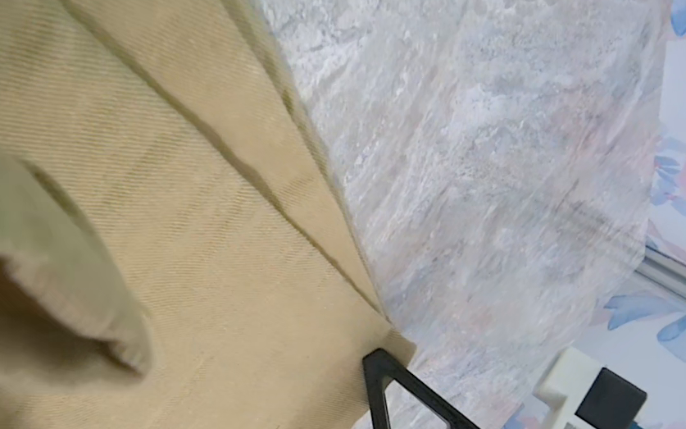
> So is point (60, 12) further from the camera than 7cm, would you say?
Yes
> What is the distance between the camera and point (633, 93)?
47.7cm
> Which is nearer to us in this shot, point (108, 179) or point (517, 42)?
Point (108, 179)
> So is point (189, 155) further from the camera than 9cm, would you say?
Yes
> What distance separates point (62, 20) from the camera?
14.8cm
